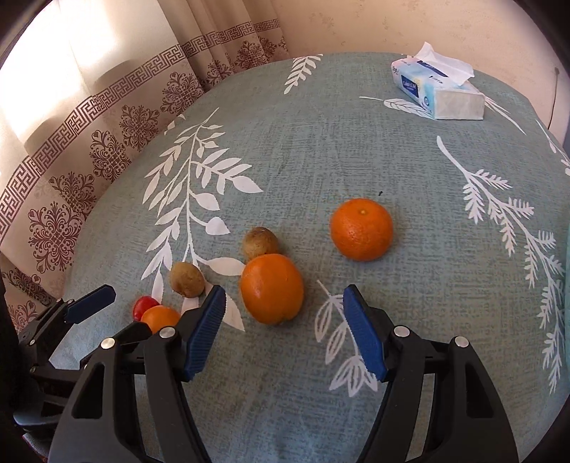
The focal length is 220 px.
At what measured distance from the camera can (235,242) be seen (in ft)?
0.572

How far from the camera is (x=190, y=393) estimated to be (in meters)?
0.111

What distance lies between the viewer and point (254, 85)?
0.369m

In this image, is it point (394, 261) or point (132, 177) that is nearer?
point (394, 261)

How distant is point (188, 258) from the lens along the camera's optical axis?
0.179 m

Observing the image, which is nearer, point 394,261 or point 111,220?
point 394,261

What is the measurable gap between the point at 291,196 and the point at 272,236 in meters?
0.051

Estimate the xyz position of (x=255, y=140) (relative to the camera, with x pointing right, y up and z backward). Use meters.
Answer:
(-0.033, 0.114, -0.248)

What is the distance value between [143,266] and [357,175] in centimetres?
22.4

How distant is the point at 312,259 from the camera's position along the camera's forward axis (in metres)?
0.148

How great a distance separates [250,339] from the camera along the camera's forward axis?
0.128m

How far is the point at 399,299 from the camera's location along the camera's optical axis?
115mm

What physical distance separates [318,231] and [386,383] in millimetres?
113

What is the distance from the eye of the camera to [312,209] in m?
0.170

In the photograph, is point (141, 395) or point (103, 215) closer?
point (141, 395)

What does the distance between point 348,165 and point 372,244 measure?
0.097m

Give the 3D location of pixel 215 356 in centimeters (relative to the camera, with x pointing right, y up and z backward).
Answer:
(-4.5, -8.3, -12.6)
